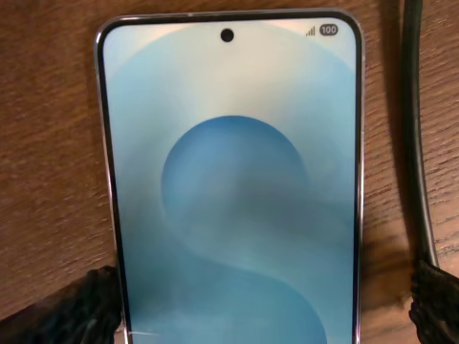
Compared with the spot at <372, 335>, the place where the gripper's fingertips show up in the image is higher.
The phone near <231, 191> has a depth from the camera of 3.6 inches.
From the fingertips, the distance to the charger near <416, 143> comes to 2.4 inches.
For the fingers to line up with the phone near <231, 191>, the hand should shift 0.4 inches to the left.
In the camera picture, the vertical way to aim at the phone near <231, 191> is up.
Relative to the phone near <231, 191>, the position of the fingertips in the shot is lower.
